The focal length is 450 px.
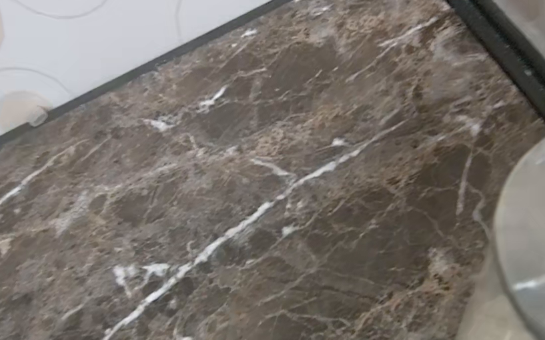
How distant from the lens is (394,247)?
277mm

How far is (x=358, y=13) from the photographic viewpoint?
392 mm

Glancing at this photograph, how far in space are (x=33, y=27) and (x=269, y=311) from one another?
316mm

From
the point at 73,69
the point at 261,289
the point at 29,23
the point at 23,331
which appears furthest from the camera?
the point at 73,69

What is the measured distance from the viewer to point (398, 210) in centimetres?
28.9

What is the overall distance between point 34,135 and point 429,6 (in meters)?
0.356

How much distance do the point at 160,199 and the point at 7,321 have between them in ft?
0.464

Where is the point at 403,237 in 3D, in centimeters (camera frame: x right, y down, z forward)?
(8.2, 4.1, 27.8)

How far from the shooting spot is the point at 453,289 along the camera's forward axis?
0.254 metres

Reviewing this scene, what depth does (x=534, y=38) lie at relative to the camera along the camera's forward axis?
390 millimetres

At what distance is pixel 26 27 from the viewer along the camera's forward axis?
409 mm

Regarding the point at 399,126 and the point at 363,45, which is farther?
the point at 363,45

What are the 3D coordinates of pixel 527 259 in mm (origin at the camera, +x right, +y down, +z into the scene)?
(61, 20, 106)

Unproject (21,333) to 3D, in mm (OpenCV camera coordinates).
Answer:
(-182, 111, 310)

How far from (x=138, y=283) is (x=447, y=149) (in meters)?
0.228

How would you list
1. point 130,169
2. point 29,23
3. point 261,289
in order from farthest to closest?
1. point 29,23
2. point 130,169
3. point 261,289

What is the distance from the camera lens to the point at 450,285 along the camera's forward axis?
0.255 meters

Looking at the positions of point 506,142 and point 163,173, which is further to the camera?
point 163,173

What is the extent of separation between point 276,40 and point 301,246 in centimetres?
18.4

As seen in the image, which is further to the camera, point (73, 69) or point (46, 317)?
point (73, 69)

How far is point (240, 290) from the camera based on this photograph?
0.940ft

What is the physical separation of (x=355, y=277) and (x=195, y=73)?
0.744 feet

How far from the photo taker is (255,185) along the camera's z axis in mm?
327
